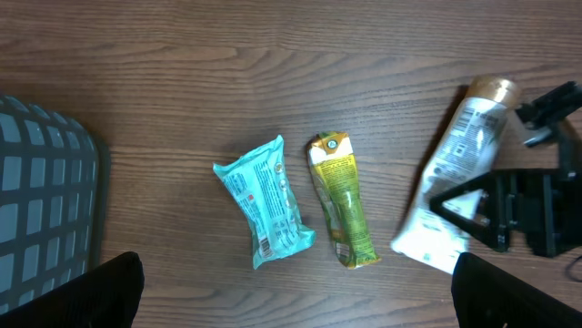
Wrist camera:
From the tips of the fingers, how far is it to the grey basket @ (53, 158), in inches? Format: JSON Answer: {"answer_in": 10}
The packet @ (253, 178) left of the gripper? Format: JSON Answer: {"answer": true}
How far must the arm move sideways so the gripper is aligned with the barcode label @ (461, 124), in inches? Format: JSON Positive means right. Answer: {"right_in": 7}
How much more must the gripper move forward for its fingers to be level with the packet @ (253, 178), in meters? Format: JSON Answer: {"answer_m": 0.21}
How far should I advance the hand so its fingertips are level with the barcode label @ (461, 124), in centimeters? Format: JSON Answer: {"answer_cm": 23}
